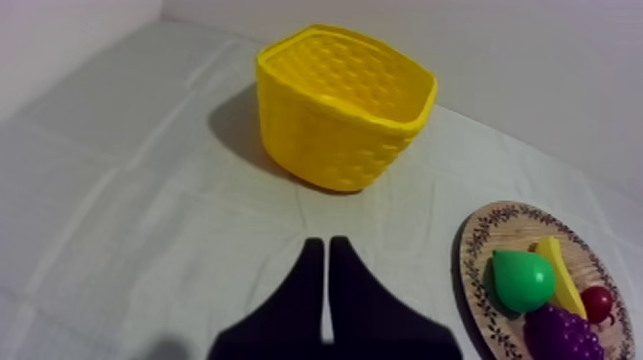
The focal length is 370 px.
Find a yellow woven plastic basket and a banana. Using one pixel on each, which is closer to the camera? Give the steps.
Yellow woven plastic basket: at (346, 93), depth ≈ 55.8 cm
Banana: at (565, 299), depth ≈ 35.6 cm
Compare the depths: 35.6 < 55.8
Closer: banana
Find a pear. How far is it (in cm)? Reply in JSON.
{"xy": [523, 273], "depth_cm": 34.4}
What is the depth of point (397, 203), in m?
0.453
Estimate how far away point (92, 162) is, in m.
0.357
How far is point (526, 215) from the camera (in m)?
0.488
